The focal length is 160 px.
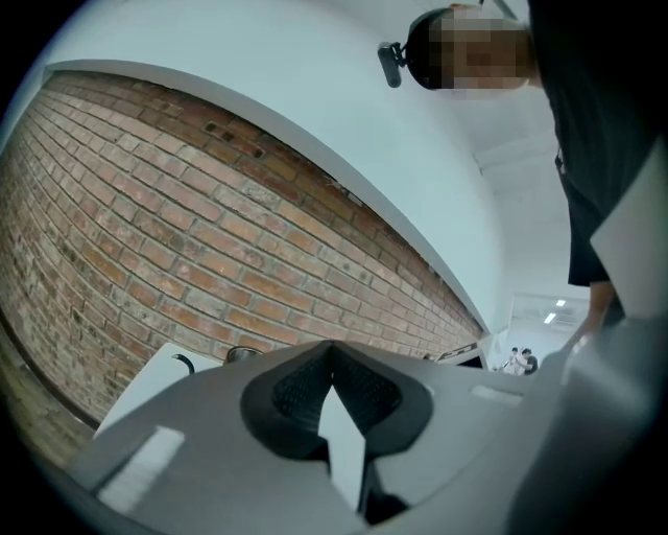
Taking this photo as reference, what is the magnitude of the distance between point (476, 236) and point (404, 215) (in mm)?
877

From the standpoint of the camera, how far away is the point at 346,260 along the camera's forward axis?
0.548 metres

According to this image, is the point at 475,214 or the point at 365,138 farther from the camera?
the point at 475,214

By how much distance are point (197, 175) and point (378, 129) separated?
58.7cm

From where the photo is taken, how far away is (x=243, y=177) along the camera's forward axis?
38.3 cm

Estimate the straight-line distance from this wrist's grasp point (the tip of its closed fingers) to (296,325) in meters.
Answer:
0.403

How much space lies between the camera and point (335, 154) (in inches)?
14.50

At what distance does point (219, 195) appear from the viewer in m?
0.358

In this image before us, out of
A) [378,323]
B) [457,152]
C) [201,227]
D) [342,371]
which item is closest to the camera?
[342,371]

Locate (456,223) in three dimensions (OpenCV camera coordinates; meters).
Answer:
(0.659, -0.235, 0.696)

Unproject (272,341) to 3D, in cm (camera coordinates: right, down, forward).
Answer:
(-18.1, 22.5, 43.7)

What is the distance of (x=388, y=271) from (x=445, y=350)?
0.959 meters

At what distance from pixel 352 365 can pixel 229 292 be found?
0.417 metres

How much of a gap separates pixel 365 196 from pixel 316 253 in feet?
0.813

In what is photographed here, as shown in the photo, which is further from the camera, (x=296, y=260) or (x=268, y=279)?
(x=296, y=260)

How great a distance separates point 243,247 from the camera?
0.397 m

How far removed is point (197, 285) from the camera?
341 mm

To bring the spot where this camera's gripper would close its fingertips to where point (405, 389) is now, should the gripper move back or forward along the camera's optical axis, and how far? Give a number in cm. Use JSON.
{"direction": "back", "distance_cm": 5.8}

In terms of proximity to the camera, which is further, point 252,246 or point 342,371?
point 252,246

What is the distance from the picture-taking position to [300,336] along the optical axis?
1.566 ft

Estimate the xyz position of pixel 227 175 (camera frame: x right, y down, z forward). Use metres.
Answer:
(-0.299, -0.262, 0.360)

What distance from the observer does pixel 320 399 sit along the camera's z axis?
90 mm

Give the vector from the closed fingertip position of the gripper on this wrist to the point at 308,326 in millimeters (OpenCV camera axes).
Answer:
(-86, 139, 380)

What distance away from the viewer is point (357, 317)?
0.580m

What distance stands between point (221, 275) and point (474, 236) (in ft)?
4.511

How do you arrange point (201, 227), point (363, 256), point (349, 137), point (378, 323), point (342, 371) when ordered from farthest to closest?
point (378, 323) > point (363, 256) > point (349, 137) > point (201, 227) > point (342, 371)

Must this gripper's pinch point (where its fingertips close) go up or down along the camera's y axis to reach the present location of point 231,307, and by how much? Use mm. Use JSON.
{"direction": "down", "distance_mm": 58}
